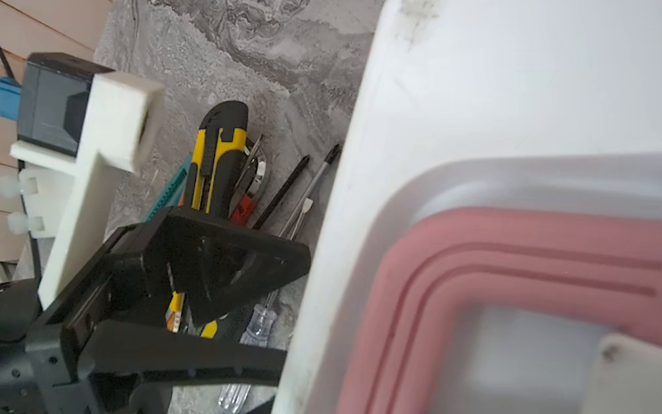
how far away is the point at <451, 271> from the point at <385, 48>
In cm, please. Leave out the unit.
5.5
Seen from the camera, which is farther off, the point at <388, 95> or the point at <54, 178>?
point at <54, 178>
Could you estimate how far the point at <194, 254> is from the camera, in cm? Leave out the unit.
23.6
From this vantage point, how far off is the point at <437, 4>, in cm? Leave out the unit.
11.1
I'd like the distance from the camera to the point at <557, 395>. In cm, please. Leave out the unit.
8.6
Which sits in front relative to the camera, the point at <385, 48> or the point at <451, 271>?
point at <451, 271>
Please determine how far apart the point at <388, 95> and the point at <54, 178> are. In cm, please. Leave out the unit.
13.1
